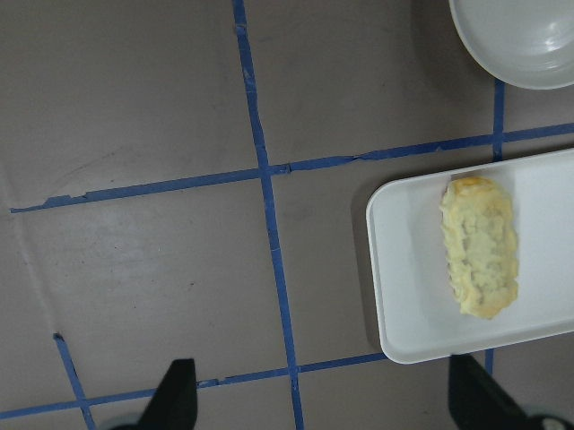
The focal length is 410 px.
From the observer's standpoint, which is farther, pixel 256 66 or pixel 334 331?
pixel 334 331

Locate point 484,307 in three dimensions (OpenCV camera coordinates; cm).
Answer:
(20.1, 10.0, 43.3)

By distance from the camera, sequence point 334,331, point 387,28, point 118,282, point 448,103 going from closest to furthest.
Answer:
1. point 387,28
2. point 448,103
3. point 118,282
4. point 334,331

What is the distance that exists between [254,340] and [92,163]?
253 mm

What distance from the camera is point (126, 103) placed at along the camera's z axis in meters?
0.38

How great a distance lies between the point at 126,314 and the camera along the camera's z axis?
0.45 meters

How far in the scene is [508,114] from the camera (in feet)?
1.35

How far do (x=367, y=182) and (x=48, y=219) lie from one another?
31.8cm

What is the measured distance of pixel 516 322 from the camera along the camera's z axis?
1.604 feet

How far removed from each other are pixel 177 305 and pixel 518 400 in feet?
1.46

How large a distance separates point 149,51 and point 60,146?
123mm

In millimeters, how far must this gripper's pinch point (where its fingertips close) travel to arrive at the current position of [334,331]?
325

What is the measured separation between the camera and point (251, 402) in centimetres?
49.4

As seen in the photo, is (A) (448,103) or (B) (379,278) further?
(B) (379,278)

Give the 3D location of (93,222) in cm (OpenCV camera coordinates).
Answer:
(-19.7, 1.0, 41.1)

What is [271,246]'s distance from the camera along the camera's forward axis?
435 millimetres

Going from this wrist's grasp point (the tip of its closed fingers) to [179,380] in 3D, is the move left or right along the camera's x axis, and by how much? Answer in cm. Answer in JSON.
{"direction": "left", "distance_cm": 4.6}

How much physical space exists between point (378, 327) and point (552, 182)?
9.63 inches

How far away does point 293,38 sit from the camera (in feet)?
1.23

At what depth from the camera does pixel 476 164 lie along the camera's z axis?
42.6 centimetres

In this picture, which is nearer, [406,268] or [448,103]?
[448,103]

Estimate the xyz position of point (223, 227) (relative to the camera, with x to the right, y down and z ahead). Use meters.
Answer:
(-0.070, 0.016, 0.424)

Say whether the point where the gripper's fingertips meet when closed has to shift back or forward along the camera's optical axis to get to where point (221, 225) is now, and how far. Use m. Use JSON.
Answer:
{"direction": "forward", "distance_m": 0.264}

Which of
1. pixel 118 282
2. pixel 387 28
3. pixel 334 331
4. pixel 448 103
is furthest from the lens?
pixel 334 331

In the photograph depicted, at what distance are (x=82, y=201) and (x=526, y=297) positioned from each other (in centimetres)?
49.3

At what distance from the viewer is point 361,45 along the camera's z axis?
38.0 centimetres

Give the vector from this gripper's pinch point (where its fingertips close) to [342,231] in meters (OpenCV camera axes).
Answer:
(0.041, -0.040, 0.277)
